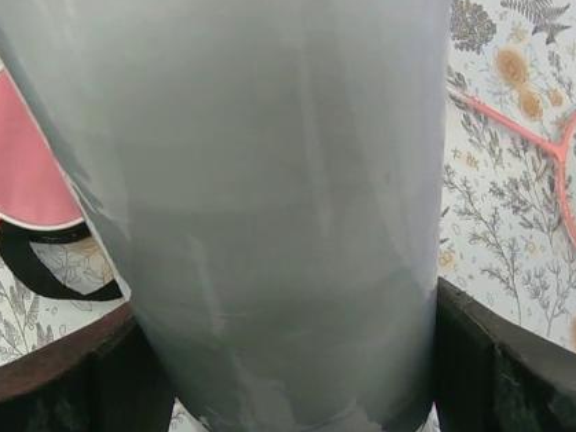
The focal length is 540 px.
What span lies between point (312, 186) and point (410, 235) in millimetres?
23

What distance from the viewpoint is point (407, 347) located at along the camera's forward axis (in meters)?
0.101

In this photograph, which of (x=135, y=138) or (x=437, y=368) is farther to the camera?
(x=437, y=368)

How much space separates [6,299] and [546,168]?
46.5 cm

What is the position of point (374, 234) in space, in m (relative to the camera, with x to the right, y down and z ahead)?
(0.013, 0.003, 0.078)

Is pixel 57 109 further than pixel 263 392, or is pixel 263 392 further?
pixel 263 392

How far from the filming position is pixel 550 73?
53.7 centimetres

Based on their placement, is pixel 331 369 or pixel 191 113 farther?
pixel 331 369

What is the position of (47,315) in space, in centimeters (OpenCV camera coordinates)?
(-14.9, 6.2, 33.8)

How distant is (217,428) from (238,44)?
0.262 ft

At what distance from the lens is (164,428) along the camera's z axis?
4.90 inches

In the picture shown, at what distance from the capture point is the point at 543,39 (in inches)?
21.43

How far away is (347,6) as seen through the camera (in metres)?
0.059

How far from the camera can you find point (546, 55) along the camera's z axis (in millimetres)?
541

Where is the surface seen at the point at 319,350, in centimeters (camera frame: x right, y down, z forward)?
(0.5, 2.2, 8.8)

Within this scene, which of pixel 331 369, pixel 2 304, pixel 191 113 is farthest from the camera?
pixel 2 304

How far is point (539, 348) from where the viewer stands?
0.089 metres

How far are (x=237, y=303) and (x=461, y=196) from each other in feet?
1.371

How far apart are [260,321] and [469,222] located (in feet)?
1.355

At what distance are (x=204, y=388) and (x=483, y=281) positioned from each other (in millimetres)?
400

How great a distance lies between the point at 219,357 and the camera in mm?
90

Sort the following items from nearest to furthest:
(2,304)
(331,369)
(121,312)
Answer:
(331,369) → (121,312) → (2,304)

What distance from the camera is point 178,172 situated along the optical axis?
0.067m
